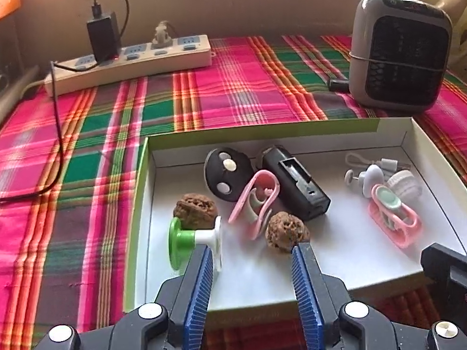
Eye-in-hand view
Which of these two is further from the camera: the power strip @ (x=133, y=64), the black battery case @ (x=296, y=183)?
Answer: power strip
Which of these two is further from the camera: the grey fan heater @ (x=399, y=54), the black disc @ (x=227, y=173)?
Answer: grey fan heater
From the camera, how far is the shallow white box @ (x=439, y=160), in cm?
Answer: 22.1
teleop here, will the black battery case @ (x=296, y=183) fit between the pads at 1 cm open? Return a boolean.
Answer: false
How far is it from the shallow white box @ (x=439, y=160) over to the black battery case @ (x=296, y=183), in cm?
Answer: 12.7
